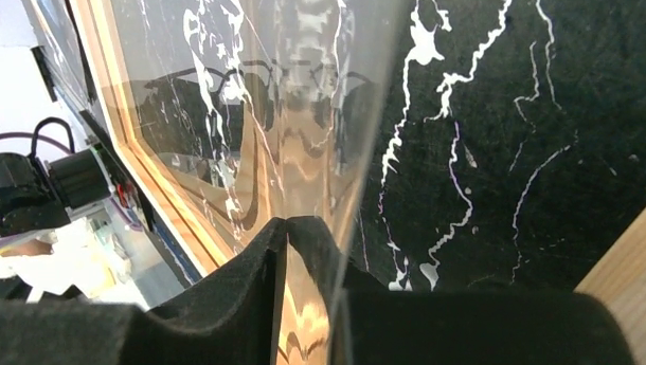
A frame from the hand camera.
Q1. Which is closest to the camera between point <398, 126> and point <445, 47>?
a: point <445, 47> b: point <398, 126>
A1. a

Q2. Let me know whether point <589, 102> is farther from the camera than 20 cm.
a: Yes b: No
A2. b

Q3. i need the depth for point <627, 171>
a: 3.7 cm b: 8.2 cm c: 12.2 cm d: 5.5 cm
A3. b

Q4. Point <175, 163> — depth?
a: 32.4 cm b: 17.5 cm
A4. a

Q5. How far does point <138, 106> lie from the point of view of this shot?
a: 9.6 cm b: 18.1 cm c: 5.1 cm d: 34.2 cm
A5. d

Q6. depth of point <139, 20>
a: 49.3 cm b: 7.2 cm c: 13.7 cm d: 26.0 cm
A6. d

